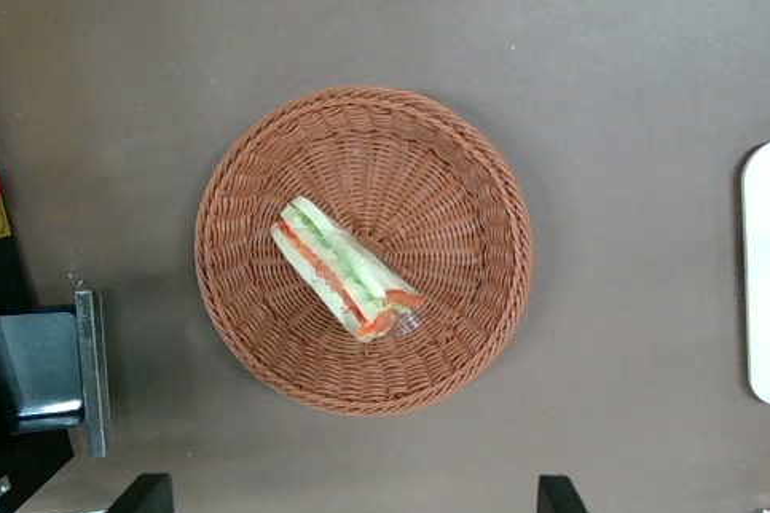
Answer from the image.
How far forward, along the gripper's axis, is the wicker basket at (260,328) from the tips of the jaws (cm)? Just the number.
41.6
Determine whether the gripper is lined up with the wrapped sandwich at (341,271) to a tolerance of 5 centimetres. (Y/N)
Y
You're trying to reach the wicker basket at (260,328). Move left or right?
left
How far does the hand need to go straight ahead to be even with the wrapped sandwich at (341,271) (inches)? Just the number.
13.5
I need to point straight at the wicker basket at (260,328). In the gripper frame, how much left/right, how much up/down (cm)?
left by 12.2, down by 5.7
